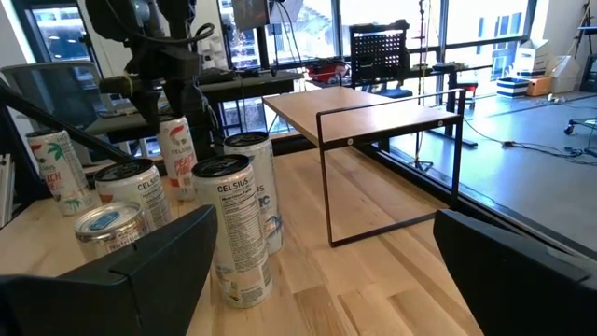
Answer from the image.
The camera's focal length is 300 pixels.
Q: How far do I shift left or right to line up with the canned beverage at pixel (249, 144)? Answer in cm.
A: 7.3 centimeters left
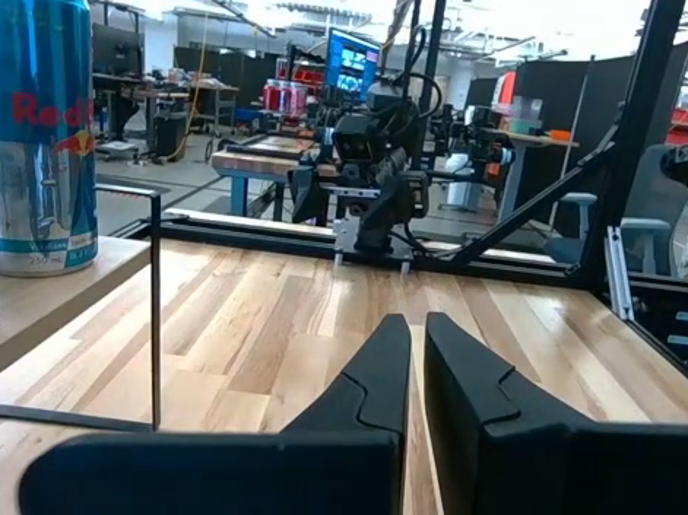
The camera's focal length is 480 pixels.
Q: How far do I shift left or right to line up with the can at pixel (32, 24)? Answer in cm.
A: 15.6 centimeters left
